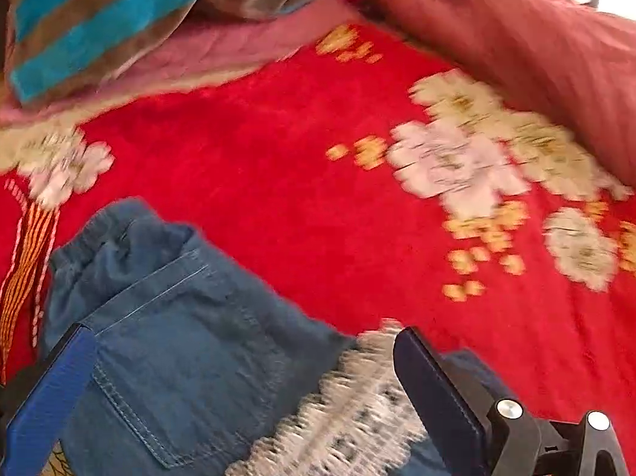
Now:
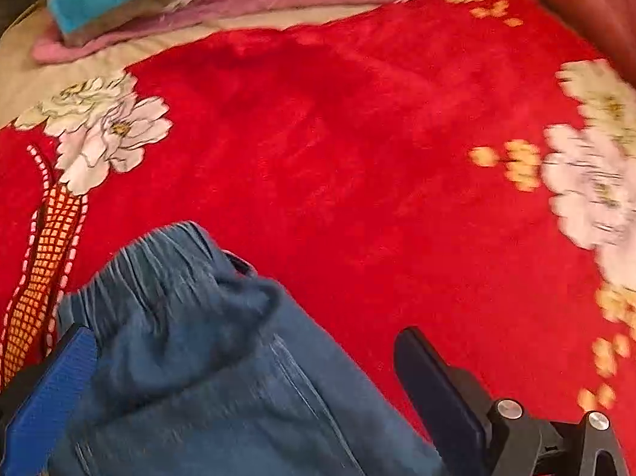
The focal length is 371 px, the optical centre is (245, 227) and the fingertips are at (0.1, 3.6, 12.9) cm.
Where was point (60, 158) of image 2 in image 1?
[32, 189]
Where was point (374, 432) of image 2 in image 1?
[277, 313]
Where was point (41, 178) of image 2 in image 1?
[19, 204]
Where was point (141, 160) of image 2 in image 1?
[94, 184]
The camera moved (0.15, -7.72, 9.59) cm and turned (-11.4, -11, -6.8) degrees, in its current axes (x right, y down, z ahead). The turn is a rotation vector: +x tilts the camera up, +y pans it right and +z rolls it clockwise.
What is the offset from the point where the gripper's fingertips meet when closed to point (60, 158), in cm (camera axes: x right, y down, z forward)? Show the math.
In image 1: (32, 189)
Lens distortion: too large to triangulate
Estimated depth ≈ 25.9 cm
Right of the camera ≈ -14.4 cm
Down from the camera ≈ -5.4 cm
Offset = (right, down, depth) - fingertips = (-14.4, -5.4, 25.9) - (0.1, 3.6, 12.9) = (-14.5, -9.0, 13.0) cm
Would closing now pinch that exact spot? no
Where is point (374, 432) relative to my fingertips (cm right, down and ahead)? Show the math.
In image 1: (277, 313)
Lens distortion: too large to triangulate
Estimated depth ≈ 13.5 cm
Right of the camera ≈ 5.5 cm
Down from the camera ≈ 8.9 cm
Offset = (right, down, depth) - fingertips = (5.5, 8.9, 13.5) - (0.1, 3.6, 12.9) = (5.4, 5.3, 0.6) cm
Would closing now pinch that exact spot? no
